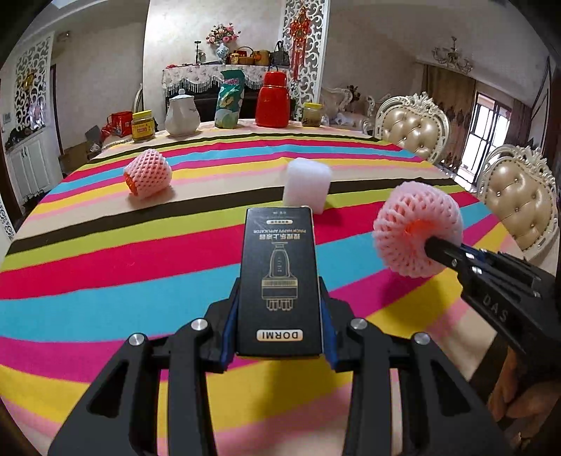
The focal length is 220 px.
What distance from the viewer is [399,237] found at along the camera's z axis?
6.11 inches

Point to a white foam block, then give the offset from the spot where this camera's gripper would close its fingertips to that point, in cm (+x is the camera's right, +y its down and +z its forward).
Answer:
(307, 184), offset (3.6, -9.5, 15.0)

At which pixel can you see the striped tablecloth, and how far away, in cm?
(106, 266), 19.2 cm

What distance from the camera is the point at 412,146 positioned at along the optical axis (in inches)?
42.07

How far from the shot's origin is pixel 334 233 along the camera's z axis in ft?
0.924

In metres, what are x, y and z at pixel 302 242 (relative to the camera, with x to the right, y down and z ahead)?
(0.012, 0.006, 0.114)

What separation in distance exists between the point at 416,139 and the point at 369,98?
3.107 meters

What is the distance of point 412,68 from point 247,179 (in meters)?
6.006

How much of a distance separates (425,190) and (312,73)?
2564mm

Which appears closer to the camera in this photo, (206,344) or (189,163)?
(206,344)

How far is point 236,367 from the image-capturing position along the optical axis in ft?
0.449

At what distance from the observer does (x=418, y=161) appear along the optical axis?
696 mm

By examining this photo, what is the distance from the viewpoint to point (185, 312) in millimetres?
169

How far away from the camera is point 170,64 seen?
169.4cm

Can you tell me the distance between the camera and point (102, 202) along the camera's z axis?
0.963ft

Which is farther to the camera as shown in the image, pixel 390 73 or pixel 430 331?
pixel 390 73

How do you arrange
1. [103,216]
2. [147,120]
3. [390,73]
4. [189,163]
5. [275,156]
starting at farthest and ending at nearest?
[390,73] → [147,120] → [275,156] → [189,163] → [103,216]

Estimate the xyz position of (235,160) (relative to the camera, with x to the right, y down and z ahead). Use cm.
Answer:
(-9.9, -15.6, 46.1)

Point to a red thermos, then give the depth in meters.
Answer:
(274,99), 0.725 meters

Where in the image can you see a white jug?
[183,113]

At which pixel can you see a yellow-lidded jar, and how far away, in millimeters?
[142,126], 573 millimeters

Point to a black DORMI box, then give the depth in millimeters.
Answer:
(280,274), 104 millimeters

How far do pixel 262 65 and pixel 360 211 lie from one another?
8.697 feet
